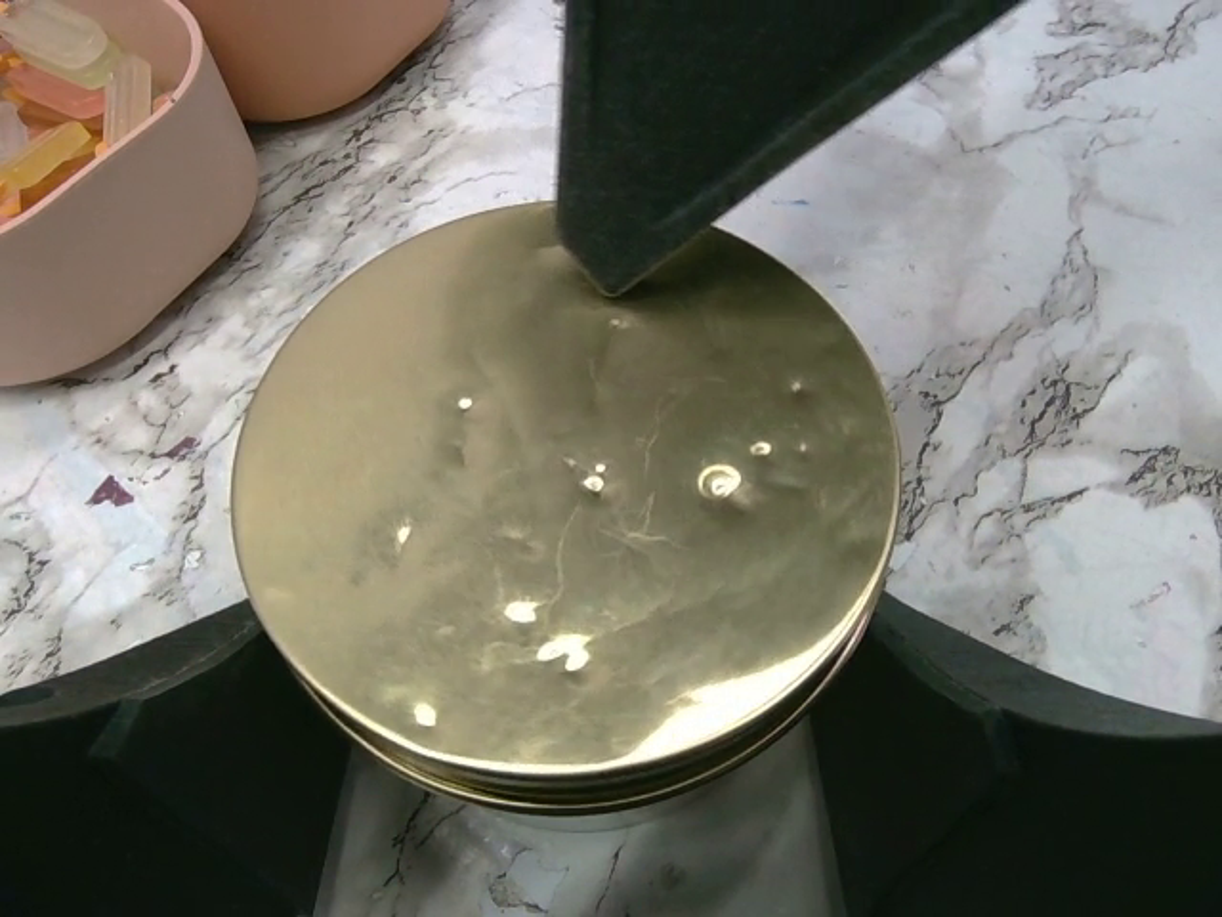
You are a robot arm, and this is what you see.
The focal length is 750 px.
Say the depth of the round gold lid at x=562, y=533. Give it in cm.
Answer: 8.5
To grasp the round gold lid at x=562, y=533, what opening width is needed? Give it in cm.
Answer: 7.8
